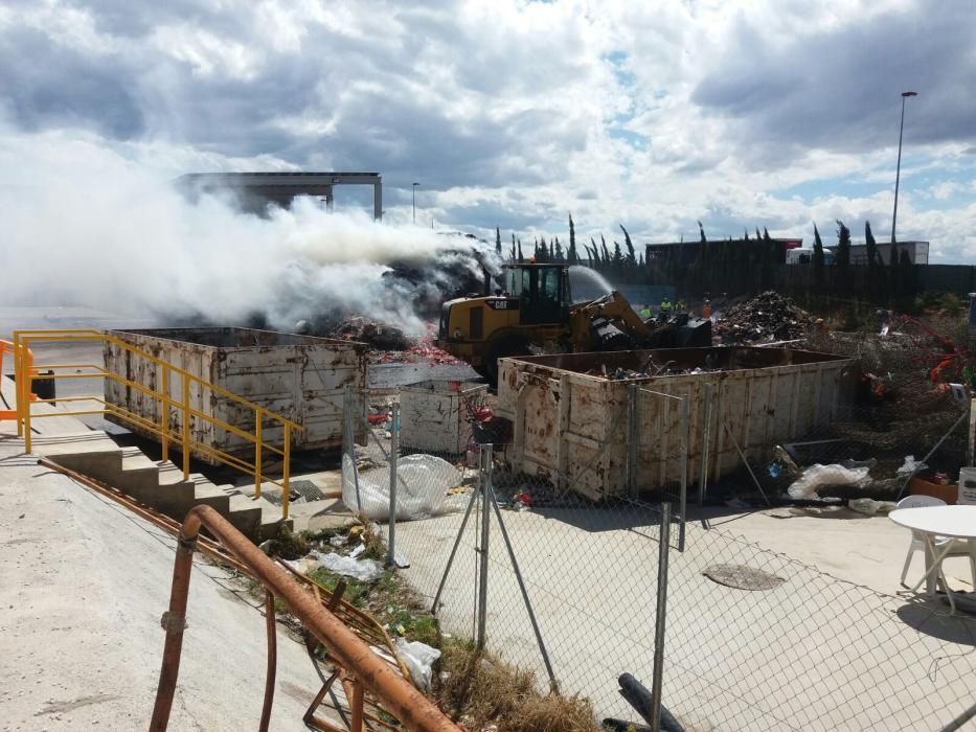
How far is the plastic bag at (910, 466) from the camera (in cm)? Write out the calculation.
Edge pixels: (898, 467), (925, 467)
True span ≈ 35.6 cm
Apparent span = 925 - 898 = 27 px
Focal length ≈ 750 px
Distance = focal length · true span / apparent span = 750 · 35.6 / 27 = 988.9 cm
